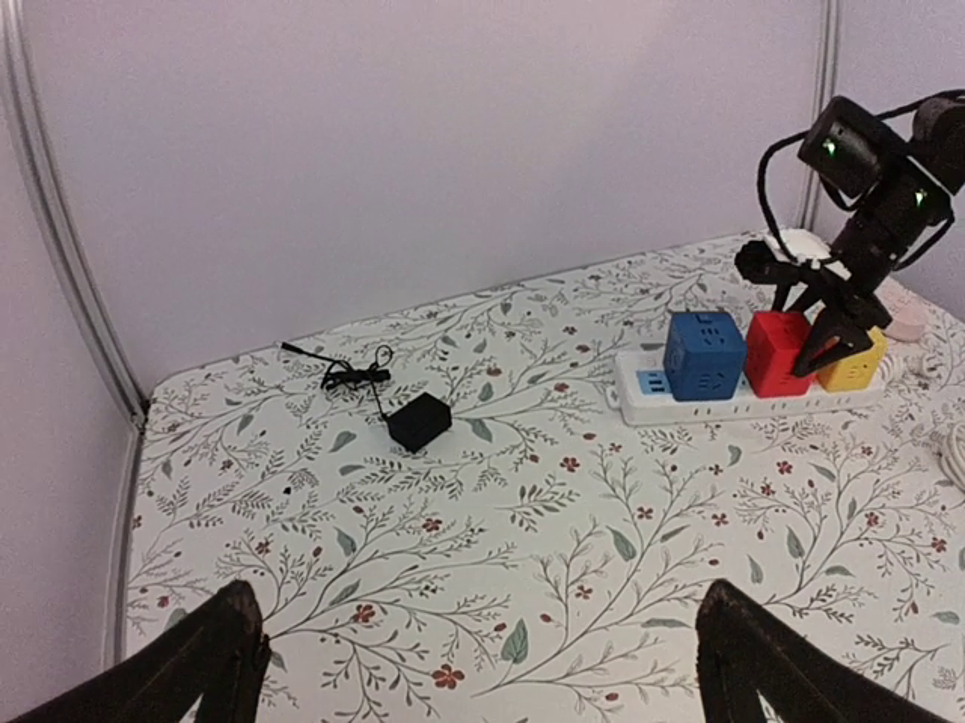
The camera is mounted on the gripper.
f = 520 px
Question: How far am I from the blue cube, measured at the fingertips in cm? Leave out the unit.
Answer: 37.6

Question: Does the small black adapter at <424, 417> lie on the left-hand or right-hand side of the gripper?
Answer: left

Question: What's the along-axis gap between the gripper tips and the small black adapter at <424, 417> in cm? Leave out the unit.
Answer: 32.6

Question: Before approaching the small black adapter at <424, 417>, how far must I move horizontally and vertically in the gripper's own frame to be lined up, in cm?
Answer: 4.9 left; 15.5 down

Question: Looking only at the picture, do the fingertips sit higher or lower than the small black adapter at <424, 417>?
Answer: lower

